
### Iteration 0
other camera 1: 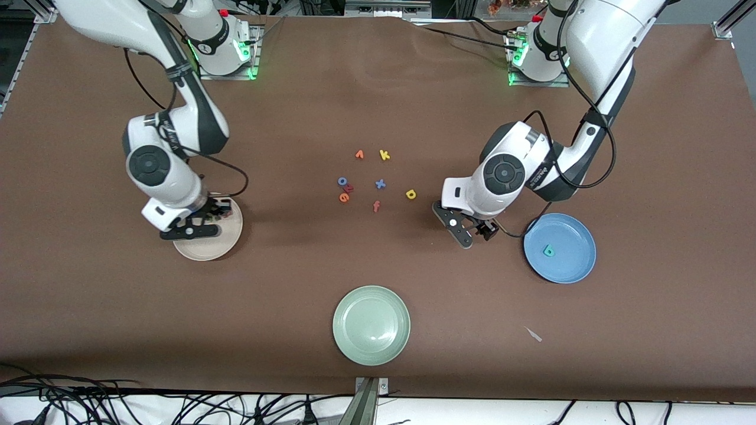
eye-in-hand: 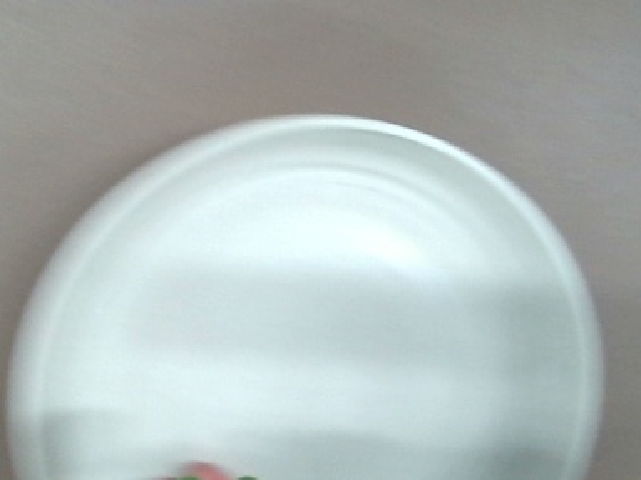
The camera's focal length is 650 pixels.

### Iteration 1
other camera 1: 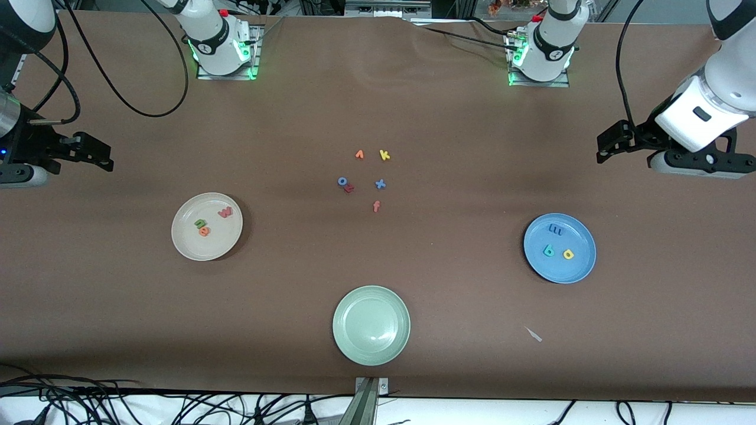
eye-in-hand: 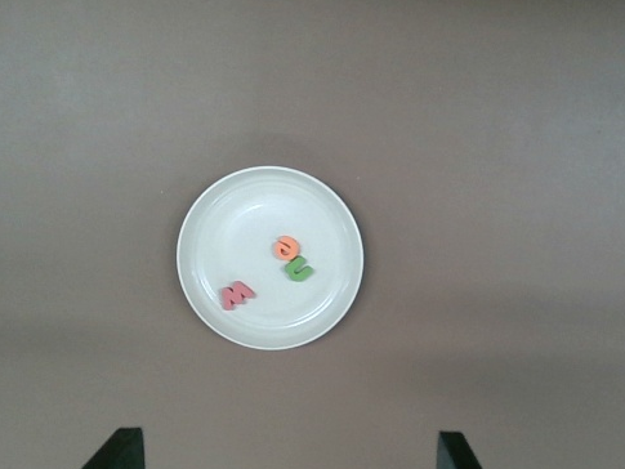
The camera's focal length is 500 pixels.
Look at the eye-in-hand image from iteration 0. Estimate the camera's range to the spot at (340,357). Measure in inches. 9.3 inches
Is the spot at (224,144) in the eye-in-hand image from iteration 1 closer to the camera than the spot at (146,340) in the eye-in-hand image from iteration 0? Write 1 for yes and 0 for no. 0
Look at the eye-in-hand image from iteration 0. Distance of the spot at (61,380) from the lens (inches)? 8.1 inches
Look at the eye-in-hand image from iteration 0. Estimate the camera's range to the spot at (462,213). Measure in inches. 9.1 inches
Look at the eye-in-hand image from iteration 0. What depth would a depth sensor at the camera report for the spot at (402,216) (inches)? 9.1 inches
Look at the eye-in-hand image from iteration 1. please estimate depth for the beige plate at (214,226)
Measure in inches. 21.6 inches
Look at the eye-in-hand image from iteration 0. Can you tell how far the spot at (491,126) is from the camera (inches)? 9.7 inches
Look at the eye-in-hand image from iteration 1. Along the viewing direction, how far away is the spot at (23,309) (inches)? 22.5 inches
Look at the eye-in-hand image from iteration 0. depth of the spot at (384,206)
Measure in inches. 9.1 inches
